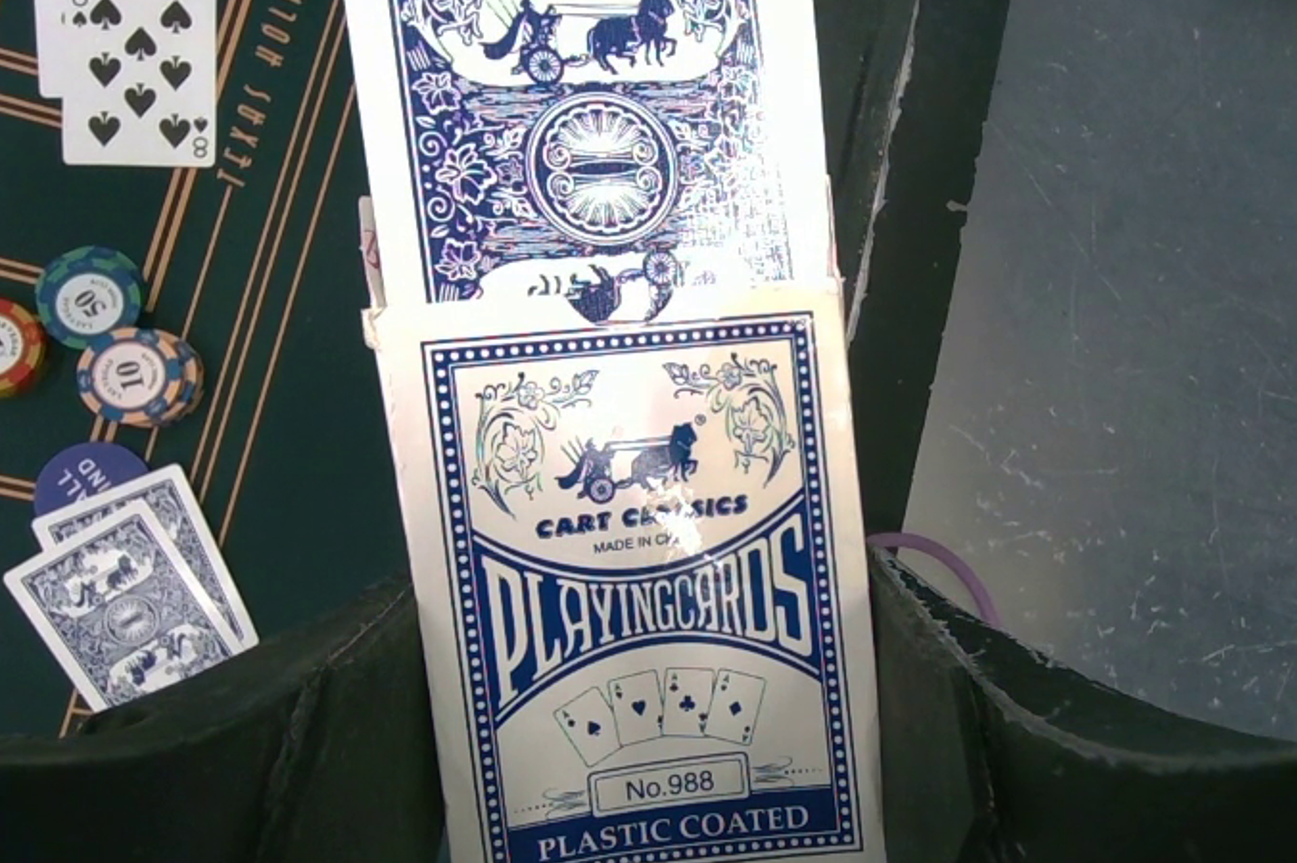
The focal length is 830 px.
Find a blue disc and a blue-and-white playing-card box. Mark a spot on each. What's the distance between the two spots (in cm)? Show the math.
Blue disc: pixel (89, 468), depth ≈ 35.4 cm
Blue-and-white playing-card box: pixel (626, 455), depth ≈ 11.3 cm
Difference across the image ≈ 25.9 cm
Depth difference = 35.4 − 11.3 = 24.1 cm
Straight-line distance = √(difference across the image² + depth difference²) = √(25.9² + 24.1²) = 35.4 cm
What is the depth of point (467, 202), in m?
0.11
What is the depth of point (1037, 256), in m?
0.43
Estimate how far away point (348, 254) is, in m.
0.38
